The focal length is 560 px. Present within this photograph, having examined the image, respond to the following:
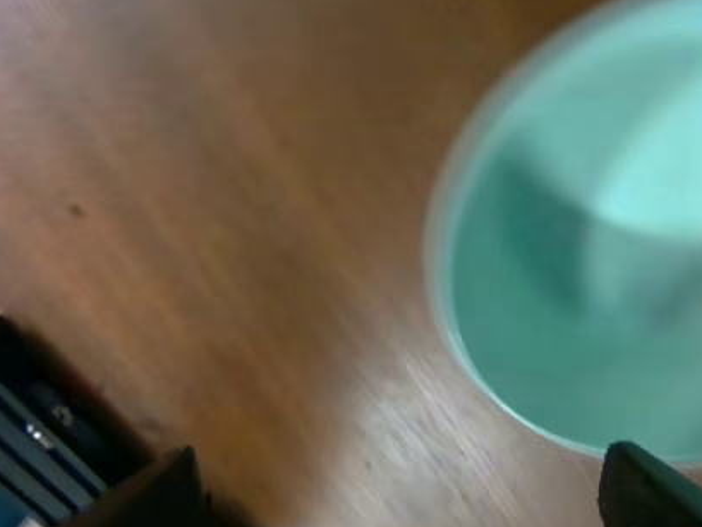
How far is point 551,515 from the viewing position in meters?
0.227

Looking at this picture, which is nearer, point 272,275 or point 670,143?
point 670,143

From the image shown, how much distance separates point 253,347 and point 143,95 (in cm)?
9.6

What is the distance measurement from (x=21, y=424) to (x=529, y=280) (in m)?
0.217

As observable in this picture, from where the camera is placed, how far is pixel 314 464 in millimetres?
243

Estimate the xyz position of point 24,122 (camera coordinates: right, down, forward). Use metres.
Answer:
(-0.105, -0.045, 0.192)

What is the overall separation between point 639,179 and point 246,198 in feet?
0.395

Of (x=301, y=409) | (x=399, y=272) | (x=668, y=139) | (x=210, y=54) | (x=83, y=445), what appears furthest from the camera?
(x=83, y=445)

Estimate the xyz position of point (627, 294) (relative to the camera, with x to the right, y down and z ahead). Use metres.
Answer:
(0.088, 0.010, 0.169)

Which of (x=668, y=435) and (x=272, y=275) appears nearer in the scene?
(x=668, y=435)

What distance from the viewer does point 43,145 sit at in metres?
0.194

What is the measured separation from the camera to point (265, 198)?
0.184 metres

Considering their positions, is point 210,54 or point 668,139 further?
point 210,54

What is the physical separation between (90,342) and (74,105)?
0.099 m

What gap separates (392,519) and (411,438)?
5.4cm

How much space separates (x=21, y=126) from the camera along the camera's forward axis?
19.2cm

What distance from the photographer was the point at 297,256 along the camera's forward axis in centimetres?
19.2

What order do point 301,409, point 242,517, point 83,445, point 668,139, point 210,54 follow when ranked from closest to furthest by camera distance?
point 668,139 → point 210,54 → point 301,409 → point 83,445 → point 242,517

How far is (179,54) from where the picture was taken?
167 mm

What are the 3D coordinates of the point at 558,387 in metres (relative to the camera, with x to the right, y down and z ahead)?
(0.062, 0.037, 0.161)

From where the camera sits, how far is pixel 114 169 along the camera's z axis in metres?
0.192

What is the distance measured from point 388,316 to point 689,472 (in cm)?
13.2

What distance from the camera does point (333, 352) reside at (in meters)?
0.209
